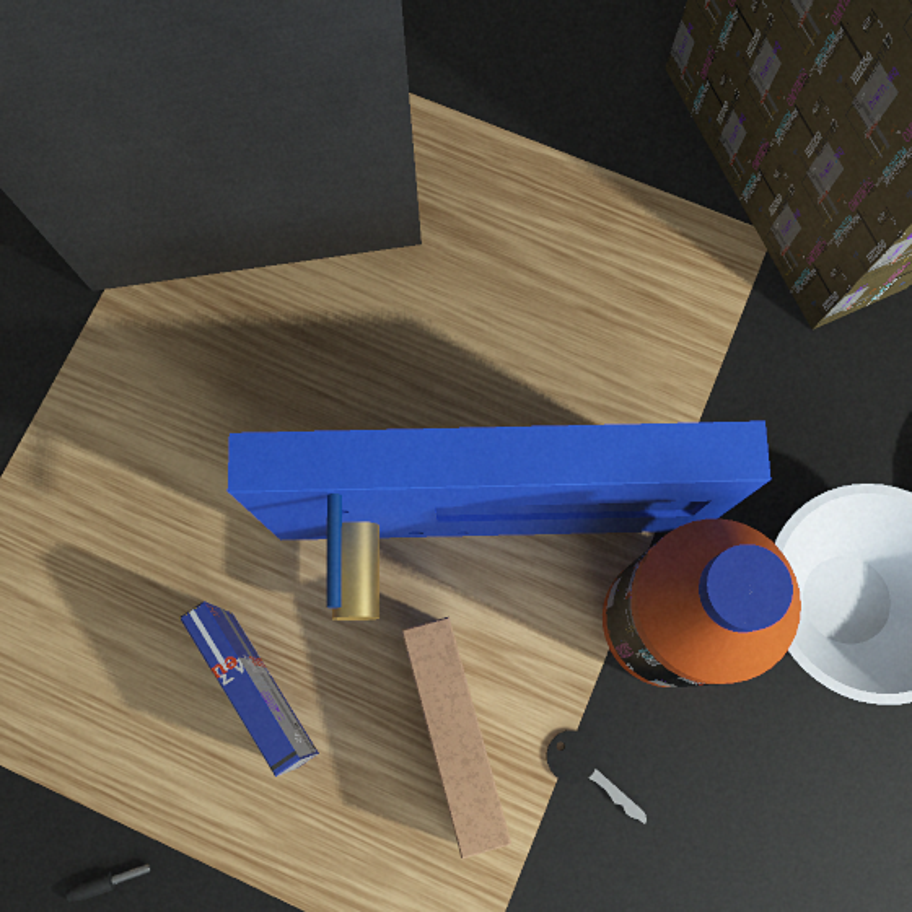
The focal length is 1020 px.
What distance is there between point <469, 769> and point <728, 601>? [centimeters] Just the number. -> 14.8
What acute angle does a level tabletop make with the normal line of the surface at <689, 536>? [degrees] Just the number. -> 34
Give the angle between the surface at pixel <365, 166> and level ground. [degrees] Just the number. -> 90
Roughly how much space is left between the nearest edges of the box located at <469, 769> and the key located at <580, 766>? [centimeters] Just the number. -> 2.7
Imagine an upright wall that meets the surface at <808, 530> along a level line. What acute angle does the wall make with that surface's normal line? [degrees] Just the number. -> 58
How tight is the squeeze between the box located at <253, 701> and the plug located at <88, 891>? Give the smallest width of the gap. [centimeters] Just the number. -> 7.8
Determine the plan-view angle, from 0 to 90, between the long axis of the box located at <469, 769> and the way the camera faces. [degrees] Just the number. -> 15
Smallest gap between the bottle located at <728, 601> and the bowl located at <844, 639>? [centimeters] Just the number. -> 0.5
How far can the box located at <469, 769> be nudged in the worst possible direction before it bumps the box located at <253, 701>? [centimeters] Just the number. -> 5.4
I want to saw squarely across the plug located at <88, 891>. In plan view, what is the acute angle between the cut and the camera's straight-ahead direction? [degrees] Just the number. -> 19
